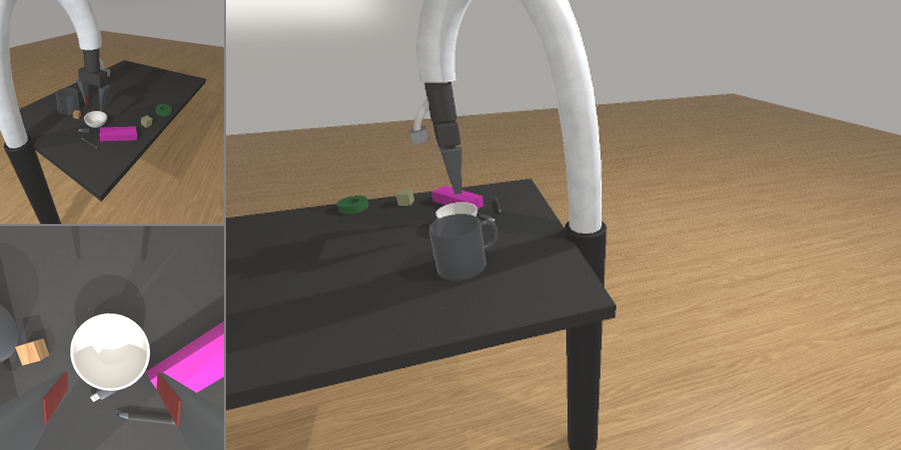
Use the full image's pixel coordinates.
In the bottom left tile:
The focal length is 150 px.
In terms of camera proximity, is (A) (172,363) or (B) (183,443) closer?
(A) (172,363)

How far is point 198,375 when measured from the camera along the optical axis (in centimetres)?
17.2

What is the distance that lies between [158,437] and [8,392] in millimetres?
234

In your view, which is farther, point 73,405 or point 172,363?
point 73,405

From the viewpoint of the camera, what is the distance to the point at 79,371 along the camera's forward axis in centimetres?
17.0

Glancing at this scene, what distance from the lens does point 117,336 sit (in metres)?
0.191

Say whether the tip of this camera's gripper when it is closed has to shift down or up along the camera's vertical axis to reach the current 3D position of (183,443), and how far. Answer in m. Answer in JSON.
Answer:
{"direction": "down", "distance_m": 0.125}

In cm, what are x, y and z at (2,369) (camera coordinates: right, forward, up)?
(-15.8, 21.0, -4.5)

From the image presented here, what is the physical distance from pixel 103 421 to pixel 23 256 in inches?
9.81

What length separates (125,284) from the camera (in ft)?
0.603

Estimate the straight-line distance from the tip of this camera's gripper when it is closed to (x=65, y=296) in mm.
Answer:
130

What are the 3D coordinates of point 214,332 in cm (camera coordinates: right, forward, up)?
(12.5, 17.8, 0.7)

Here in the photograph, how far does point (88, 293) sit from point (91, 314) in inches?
1.06

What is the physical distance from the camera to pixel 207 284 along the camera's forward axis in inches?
7.08

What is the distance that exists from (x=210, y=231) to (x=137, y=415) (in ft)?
0.815

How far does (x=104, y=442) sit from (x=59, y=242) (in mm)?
286

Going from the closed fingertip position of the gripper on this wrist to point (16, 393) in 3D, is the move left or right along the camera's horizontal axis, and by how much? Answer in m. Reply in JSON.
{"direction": "left", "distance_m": 0.141}

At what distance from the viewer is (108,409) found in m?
0.214

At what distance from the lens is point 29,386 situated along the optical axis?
213 mm

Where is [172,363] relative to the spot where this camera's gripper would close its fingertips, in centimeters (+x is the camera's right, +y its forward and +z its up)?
(7.3, 6.3, 0.2)

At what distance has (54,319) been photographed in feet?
0.639

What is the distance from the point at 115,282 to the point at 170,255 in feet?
0.240

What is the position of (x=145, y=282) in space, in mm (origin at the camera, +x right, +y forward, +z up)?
(41, 182, 70)

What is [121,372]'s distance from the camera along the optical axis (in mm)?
190
